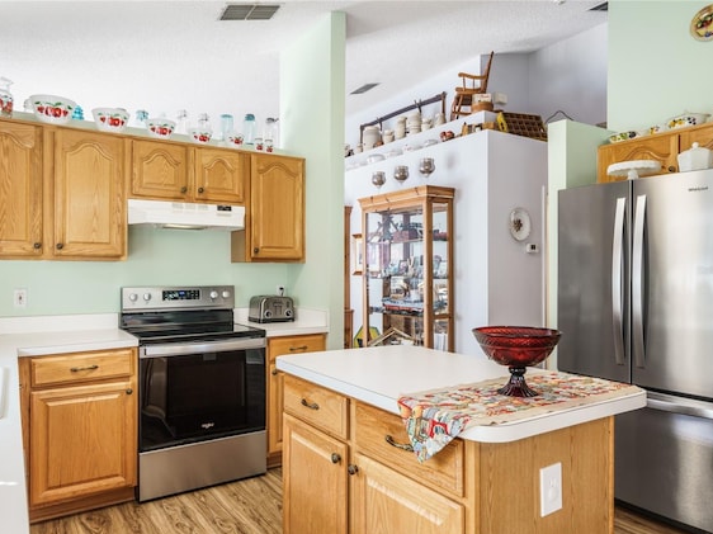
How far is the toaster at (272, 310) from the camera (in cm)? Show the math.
Edges: (248, 310), (295, 307)
Real size ≈ 32.9 cm
Size in pixels = √((295 − 248)² + (310 − 307)²) = 47 px
Focal length ≈ 540 px
Distance = focal length × real size / size in pixels = 540 × 32.9 / 47 = 378.0 cm
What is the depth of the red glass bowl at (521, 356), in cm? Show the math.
Edges: (473, 334), (561, 334)
Real size ≈ 23.6 cm
Size in pixels = 561 − 473 = 88 px
Distance = focal length × real size / size in pixels = 540 × 23.6 / 88 = 144.8 cm
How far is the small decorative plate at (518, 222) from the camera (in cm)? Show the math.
Edges: (520, 207), (520, 242)
Real size ≈ 29.9 cm
Size in pixels = 242 − 207 = 35 px
Distance = focal length × real size / size in pixels = 540 × 29.9 / 35 = 461.3 cm
